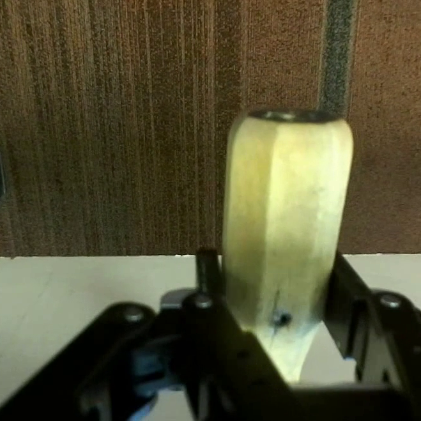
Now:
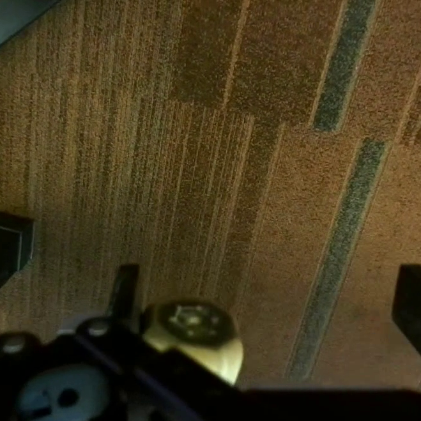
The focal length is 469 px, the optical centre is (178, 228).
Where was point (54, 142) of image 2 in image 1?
out of view
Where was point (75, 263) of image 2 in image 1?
[55, 185]
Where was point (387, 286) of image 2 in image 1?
[392, 121]
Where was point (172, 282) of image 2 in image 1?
[167, 178]
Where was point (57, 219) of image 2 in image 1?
[24, 136]
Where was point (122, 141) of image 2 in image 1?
[76, 22]
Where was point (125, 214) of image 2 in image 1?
[98, 110]
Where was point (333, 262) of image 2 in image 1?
[331, 108]
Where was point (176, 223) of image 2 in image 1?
[156, 106]
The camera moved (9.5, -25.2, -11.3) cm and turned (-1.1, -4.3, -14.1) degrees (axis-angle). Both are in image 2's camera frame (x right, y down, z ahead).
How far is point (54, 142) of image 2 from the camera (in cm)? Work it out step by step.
Match in image 1: out of view, so can't triangulate
Depth by eye ≈ 103.4 cm
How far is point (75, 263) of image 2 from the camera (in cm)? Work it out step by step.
Match in image 1: (55, 185)
Lens distortion: small
With the camera's turn undone = (55, 185) rotated by (1.1, 4.3, 14.1) degrees = (106, 153)
Parallax in y = 153 - 263 = -110 px
Pixels from centre = 153 - 228 = -75 px
Depth = (focal length · move down - pixels from centre · move ahead) / parallax = (469 · (-25.2) - (-75) · (-11.3)) / (-110) = (-11818.8 - 847.5) / (-110) = -12666.3 / (-110) = 115.1 cm
